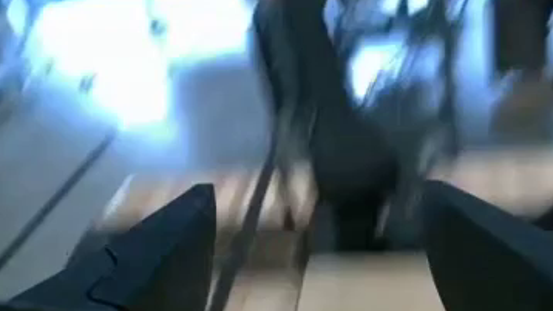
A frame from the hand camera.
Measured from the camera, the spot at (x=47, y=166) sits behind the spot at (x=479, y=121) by 72.2 cm.
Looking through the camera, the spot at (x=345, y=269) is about 48.9 cm away.
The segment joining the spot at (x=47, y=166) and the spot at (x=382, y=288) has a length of 270.3 cm.
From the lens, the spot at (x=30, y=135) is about 322.4 cm away.
